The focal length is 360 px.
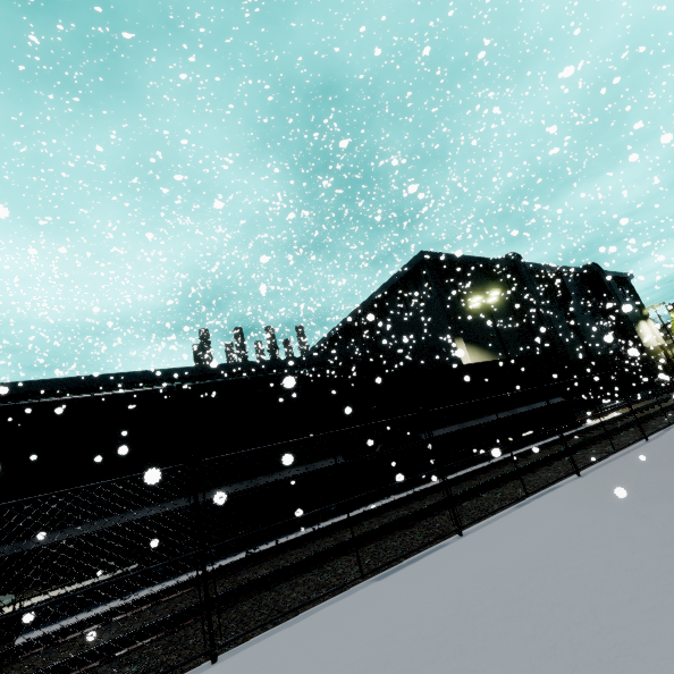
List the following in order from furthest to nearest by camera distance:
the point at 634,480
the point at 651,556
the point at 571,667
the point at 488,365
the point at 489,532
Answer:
1. the point at 488,365
2. the point at 634,480
3. the point at 489,532
4. the point at 651,556
5. the point at 571,667

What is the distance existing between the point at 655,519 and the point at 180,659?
6440 mm

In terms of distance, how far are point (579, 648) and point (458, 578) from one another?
1583 millimetres

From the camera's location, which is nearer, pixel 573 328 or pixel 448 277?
pixel 448 277

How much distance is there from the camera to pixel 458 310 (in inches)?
1203

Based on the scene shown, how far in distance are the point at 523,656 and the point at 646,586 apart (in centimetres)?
178

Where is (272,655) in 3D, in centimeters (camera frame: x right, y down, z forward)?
(-68, 338, 389)

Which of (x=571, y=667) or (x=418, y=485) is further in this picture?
(x=418, y=485)

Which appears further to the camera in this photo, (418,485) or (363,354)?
(363,354)

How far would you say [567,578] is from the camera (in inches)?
155

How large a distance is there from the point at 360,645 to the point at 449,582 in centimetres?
145

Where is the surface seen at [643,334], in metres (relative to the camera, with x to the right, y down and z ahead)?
(40.84, -0.35, 47.44)

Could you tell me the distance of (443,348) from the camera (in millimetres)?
29695

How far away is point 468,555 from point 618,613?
6.77 feet

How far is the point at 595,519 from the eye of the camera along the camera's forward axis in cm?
535

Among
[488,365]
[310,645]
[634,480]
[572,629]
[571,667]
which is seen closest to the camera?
[571,667]

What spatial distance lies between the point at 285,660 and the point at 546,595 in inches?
108

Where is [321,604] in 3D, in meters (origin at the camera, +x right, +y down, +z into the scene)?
(-0.20, 3.63, 4.95)

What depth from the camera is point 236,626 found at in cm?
473

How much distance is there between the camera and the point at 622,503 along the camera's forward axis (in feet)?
19.2

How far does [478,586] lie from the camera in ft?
13.7

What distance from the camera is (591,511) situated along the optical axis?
5.76m

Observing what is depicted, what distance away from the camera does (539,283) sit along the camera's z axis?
3909 centimetres
